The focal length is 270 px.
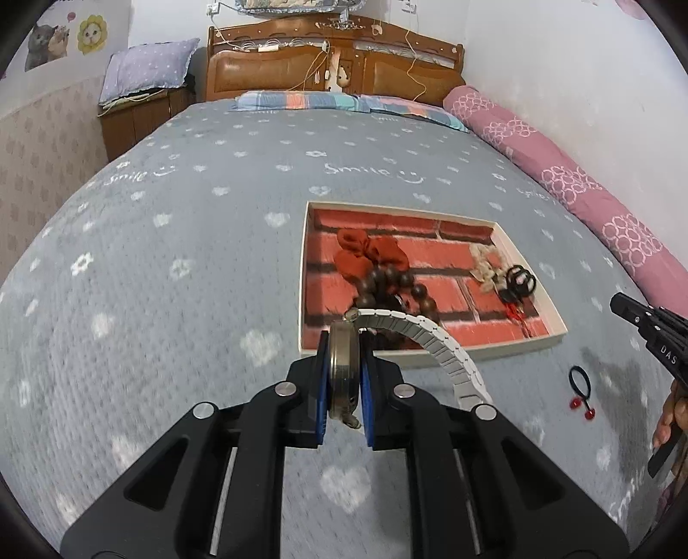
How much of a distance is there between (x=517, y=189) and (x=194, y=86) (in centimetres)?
190.8

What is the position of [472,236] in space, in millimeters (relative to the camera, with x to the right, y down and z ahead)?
(224, -65, 424)

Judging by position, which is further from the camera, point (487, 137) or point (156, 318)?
point (487, 137)

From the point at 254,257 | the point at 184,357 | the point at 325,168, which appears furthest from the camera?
the point at 325,168

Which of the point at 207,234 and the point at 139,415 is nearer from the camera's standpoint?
the point at 139,415

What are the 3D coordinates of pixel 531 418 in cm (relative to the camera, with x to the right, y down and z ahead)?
(20.0, 15.5, 20.0)

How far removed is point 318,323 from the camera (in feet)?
0.864

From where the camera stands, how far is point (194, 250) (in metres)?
0.320

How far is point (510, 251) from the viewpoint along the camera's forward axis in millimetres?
377

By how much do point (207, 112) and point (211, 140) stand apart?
1.848ft

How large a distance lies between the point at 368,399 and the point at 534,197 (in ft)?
2.911

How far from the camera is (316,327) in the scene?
260mm

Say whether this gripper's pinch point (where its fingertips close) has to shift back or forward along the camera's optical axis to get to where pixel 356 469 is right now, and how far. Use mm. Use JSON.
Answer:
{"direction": "forward", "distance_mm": 38}

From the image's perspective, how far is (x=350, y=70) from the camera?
1.334 metres

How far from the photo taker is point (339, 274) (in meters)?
0.317

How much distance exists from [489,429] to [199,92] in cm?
199.0

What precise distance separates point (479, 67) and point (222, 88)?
67.79 inches

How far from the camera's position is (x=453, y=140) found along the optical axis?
1006mm

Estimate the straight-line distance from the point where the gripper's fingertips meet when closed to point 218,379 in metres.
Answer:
0.148

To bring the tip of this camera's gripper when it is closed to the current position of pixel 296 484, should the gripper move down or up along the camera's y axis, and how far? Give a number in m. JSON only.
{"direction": "down", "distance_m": 0.126}

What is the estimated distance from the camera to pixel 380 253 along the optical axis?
0.973 feet

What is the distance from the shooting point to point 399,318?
0.394ft

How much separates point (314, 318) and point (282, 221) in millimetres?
184

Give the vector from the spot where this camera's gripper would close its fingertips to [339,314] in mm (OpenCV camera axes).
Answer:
(-5, 7, 145)

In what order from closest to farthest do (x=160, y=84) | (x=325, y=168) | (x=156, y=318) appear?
(x=156, y=318) → (x=325, y=168) → (x=160, y=84)

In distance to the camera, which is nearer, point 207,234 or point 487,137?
point 207,234

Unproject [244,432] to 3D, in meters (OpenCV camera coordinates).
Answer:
(-0.025, 0.040, 0.055)
